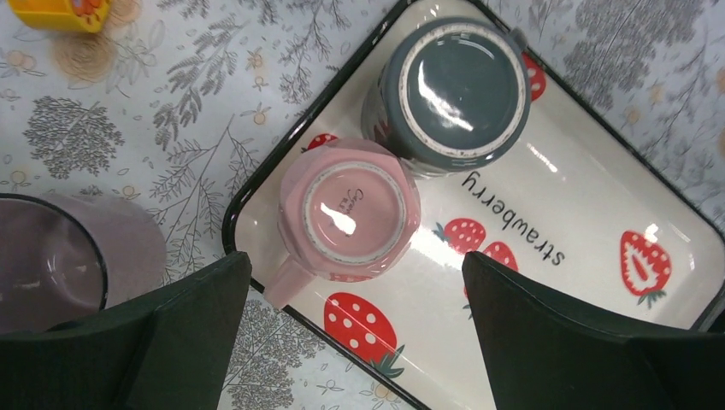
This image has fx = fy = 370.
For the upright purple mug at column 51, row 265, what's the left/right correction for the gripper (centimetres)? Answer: left 19.3
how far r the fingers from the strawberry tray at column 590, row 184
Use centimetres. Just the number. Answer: 24.4
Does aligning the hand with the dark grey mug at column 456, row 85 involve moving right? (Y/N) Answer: Y
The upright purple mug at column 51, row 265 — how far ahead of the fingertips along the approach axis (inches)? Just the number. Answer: 1.5
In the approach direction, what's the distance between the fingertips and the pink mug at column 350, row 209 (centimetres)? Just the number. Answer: 2.7
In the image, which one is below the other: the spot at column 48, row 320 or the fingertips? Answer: the spot at column 48, row 320
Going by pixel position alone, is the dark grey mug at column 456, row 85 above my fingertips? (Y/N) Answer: Y
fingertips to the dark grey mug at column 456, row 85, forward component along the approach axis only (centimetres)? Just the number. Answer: 9.5
